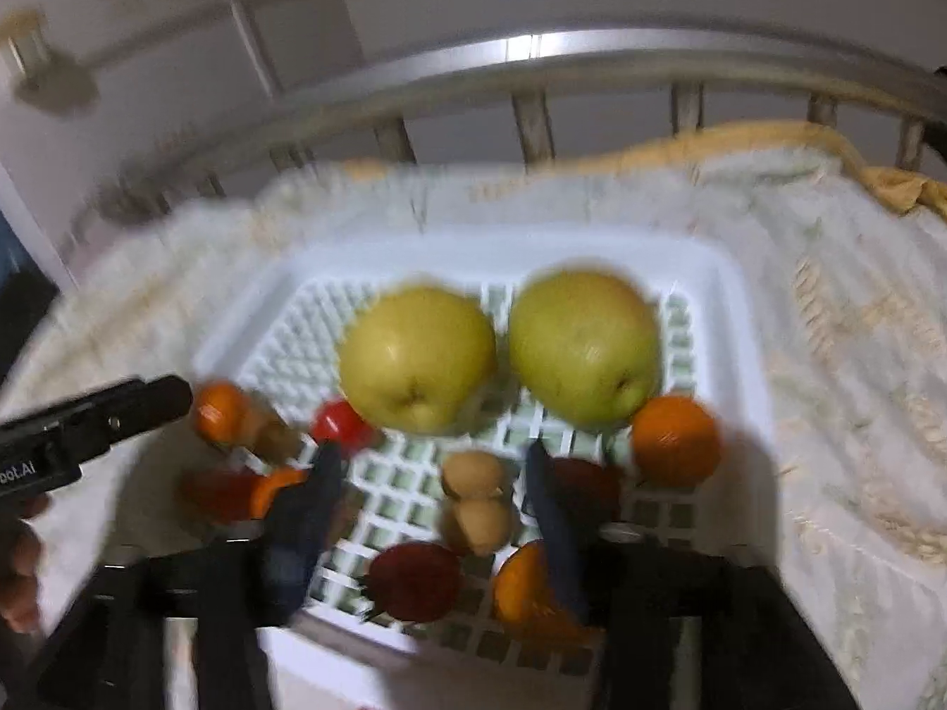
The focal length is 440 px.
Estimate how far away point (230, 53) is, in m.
0.768
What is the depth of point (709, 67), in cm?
24.0
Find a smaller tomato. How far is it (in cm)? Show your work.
Pixel: (335, 421)
Edge pixels: (319, 409), (360, 450)
Size in pixels = sqrt((360 - 319)^2 + (450 - 409)^2) = 58 px
Actual size ≈ 2.8 cm
Distance from the camera = focal length * actual size / size in pixels = 440 * 2.8 / 58 = 21.2 cm
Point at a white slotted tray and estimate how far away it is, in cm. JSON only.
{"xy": [460, 675], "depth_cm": 12.2}
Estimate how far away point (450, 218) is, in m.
0.317
